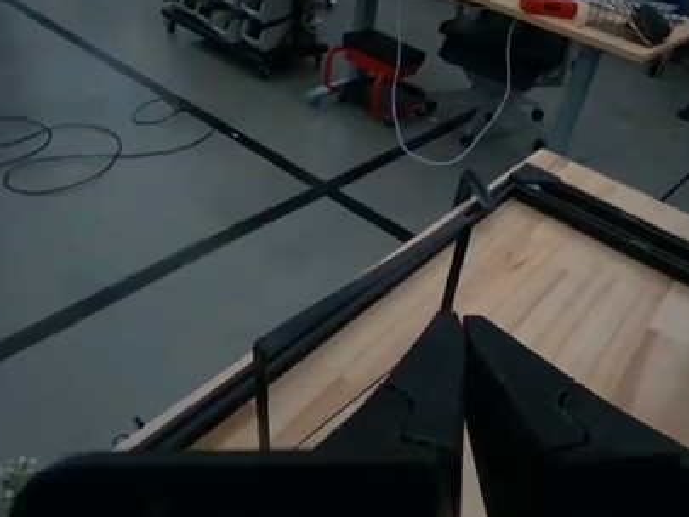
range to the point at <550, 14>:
6.3ft
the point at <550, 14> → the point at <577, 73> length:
1.3ft
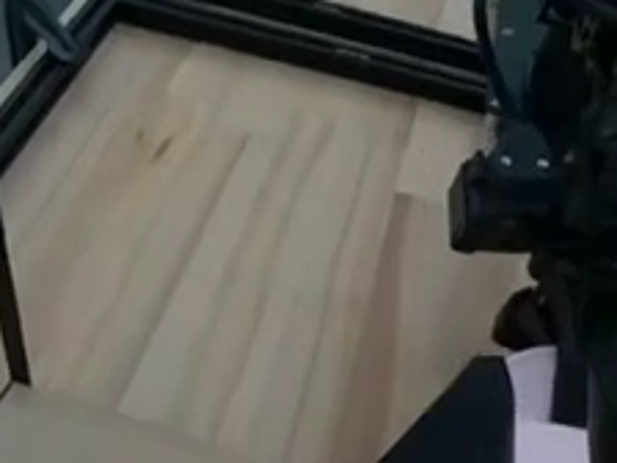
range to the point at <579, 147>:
1.4ft
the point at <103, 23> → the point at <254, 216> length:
0.8ft
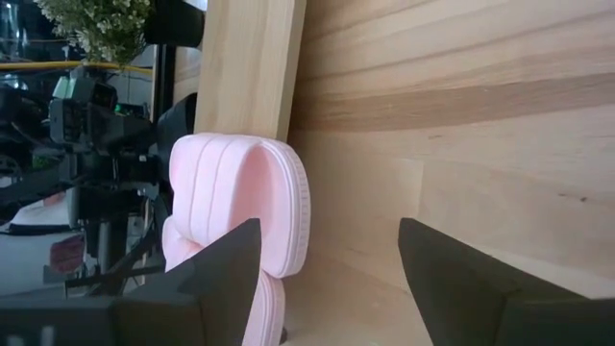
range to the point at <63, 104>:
1.3ft
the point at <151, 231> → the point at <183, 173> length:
1.6ft
